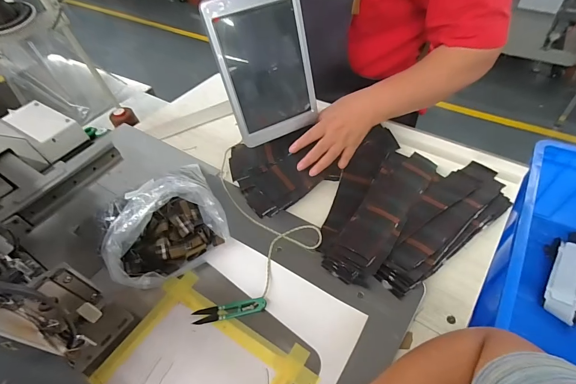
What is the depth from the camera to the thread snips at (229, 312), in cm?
44.3
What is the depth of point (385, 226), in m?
0.511
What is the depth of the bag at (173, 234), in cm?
46.3
